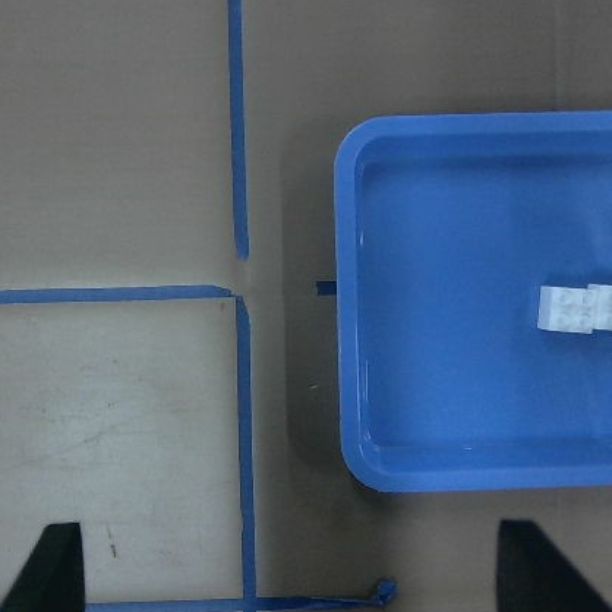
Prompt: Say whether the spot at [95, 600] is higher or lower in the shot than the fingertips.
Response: lower

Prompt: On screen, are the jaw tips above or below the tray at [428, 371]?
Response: below

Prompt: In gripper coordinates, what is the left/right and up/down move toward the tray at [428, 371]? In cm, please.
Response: right: 12.5cm / down: 4.6cm

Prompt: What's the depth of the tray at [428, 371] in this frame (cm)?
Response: 51.0cm

